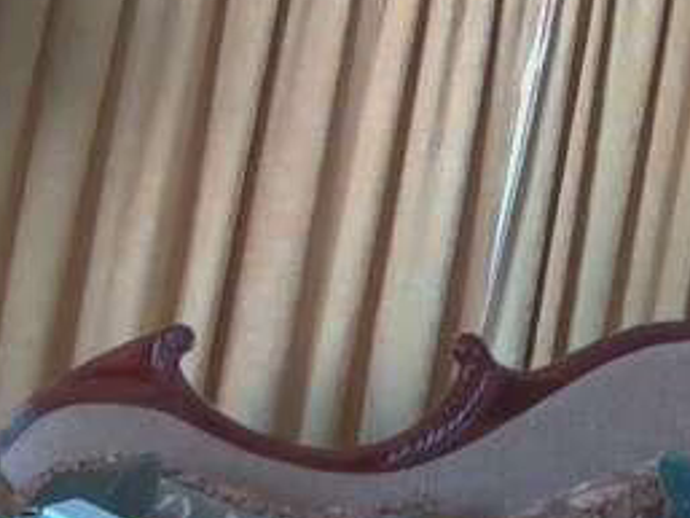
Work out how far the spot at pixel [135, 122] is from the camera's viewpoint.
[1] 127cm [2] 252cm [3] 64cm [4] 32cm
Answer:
2
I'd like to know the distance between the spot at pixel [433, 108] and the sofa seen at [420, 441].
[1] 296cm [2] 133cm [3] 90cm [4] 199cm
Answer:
3
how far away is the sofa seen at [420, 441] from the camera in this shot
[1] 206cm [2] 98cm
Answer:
1
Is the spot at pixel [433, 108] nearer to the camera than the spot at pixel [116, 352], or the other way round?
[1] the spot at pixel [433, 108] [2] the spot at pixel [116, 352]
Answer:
2
